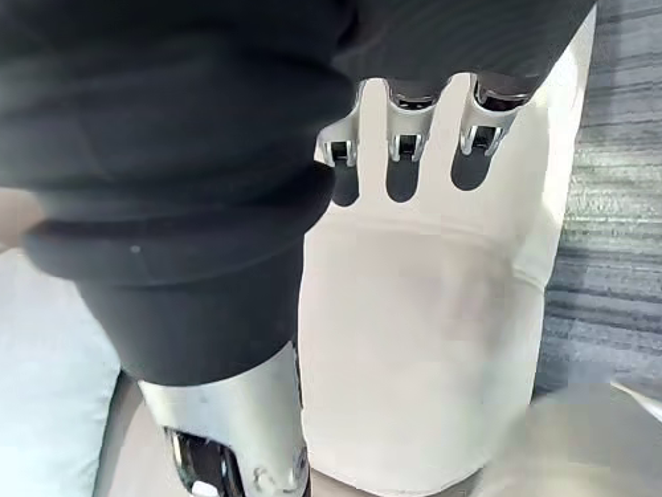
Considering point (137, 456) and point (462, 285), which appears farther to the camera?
point (137, 456)

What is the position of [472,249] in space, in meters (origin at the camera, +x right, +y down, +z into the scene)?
(0.124, 0.001, 0.347)

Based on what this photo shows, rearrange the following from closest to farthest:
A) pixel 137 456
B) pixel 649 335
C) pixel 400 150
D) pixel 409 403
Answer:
pixel 400 150 < pixel 409 403 < pixel 137 456 < pixel 649 335

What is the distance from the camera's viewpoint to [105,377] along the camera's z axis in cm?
44.5

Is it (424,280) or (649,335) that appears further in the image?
(649,335)

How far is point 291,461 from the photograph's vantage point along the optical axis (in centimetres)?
7.9

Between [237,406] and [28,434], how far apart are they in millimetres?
469

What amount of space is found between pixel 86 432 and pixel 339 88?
20.05 inches

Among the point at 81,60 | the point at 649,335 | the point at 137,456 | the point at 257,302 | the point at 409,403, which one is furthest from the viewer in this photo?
the point at 649,335

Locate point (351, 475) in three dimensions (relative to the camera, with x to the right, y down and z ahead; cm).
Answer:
(1.6, 17.6, 29.9)

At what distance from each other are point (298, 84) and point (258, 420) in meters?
0.06

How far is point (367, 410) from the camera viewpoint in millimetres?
305

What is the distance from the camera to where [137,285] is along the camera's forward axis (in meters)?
0.06

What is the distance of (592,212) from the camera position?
0.56m

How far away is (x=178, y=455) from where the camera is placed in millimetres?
73

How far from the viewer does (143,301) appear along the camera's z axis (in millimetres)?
61

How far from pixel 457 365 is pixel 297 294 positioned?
0.28m

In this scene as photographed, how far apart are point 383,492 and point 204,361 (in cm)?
29.2

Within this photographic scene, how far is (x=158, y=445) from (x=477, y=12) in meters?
0.45

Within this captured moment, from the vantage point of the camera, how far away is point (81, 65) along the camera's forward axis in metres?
0.04

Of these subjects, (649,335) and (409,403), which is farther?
(649,335)

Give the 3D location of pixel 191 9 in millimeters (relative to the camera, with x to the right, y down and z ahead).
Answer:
(-14, -24, 42)

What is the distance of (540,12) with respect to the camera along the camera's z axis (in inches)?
2.62
